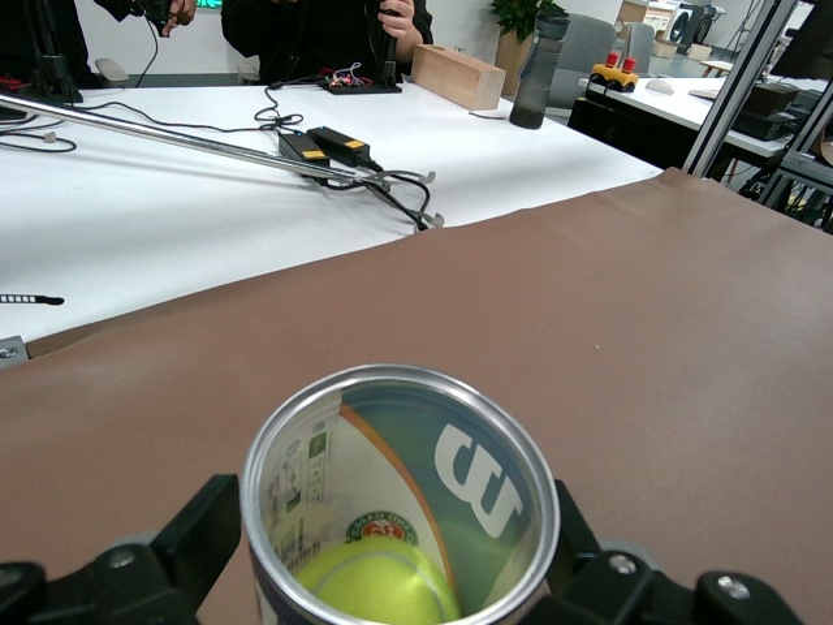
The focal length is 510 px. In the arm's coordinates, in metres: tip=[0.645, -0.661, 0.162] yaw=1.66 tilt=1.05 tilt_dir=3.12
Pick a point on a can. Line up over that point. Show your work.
Can: pixel (495, 469)
Going straight down, the gripper lands at: (382, 535)
Gap right in the image ~ 0.029 m
Gap up in the image ~ 0.000 m
Image right, in the arm's axes = (cos(yaw), sin(yaw)) = (cos(1.66), sin(1.66)) = (-0.089, 0.996)
Image up, in the arm's axes = (-sin(yaw), cos(yaw)) = (-0.996, -0.089)
Move = gap right * image right + gap up * image up = 0.029 * (-0.089, 0.996) + 0.000 * (-0.996, -0.089) = (-0.003, 0.029) m
Goal = tip + move = (0.645, -0.661) + (-0.003, 0.029) = (0.642, -0.632) m
Distance to move = sqrt((-0.003)**2 + 0.029**2) = 0.029 m
Already lined up (within 0.02 m)? 0.029 >= 0.02, so no
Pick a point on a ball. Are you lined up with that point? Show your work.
Ball: pixel (370, 583)
Going straight down, the gripper lands at: (382, 535)
Gap right in the image ~ -0.003 m
Gap up in the image ~ -0.014 m
Image right, in the arm's axes = (cos(yaw), sin(yaw)) = (cos(1.66), sin(1.66)) = (-0.089, 0.996)
Image up, in the arm's axes = (-sin(yaw), cos(yaw)) = (-0.996, -0.089)
Move = gap right * image right + gap up * image up = -0.003 * (-0.089, 0.996) + (-0.014) * (-0.996, -0.089) = (0.014, -0.002) m
Goal = tip + move = (0.645, -0.661) + (0.014, -0.002) = (0.659, -0.663) m
Distance to move = sqrt(0.014**2 + (-0.002)**2) = 0.014 m
Lined up (within 0.02 m)? 0.014 < 0.02, so yes
